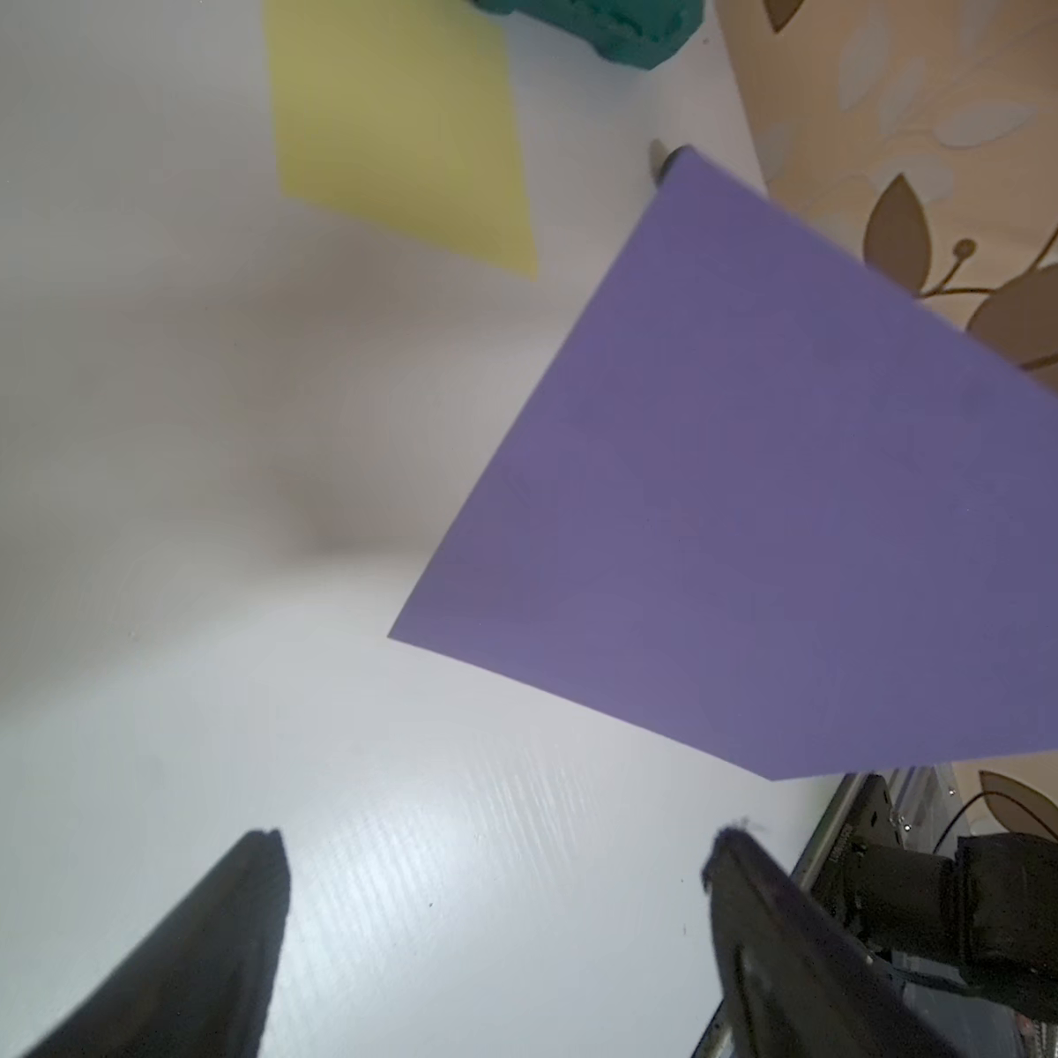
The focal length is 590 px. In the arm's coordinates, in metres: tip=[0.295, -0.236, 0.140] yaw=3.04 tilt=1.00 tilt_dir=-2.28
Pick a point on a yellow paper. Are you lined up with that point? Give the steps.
Yellow paper: pixel (392, 97)
Going straight down, the gripper lands at: (229, 792)
Error right in the picture: about 0.034 m
Error up in the picture: about 0.286 m
Picture right, in the arm's axes = (cos(yaw), sin(yaw)) = (cos(3.04), sin(3.04)) = (-0.995, 0.101)
Picture up, in the arm's axes = (-sin(yaw), cos(yaw)) = (-0.101, -0.995)
Move = error right * picture right + error up * picture up = 0.034 * (-0.995, 0.101) + 0.286 * (-0.101, -0.995) = (-0.063, -0.281) m
Goal = tip + move = (0.295, -0.236) + (-0.063, -0.281) = (0.232, -0.517) m
Length of the move = sqrt((-0.063)^2 + (-0.281)^2) = 0.288 m
Lined up (within 0.02 m)? 0.288 >= 0.02, so no
